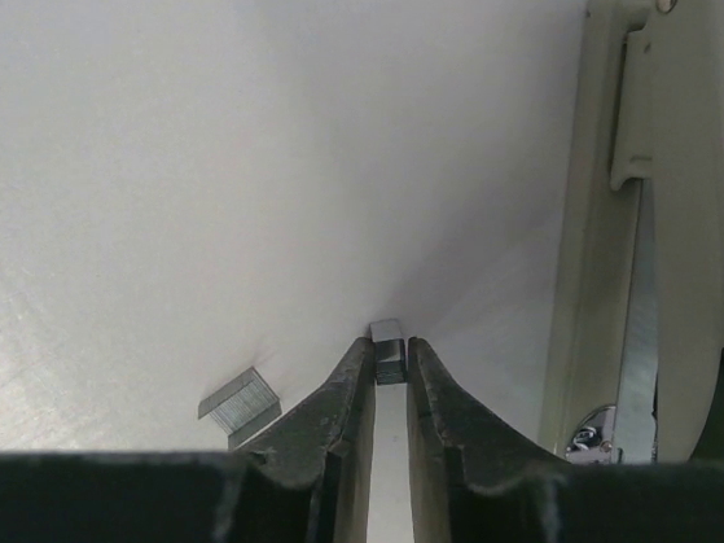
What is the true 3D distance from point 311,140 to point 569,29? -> 7.5 centimeters
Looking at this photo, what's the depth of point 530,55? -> 14.3 centimeters
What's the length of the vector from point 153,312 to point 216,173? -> 3.6 centimeters
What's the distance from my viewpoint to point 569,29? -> 14.4 centimeters
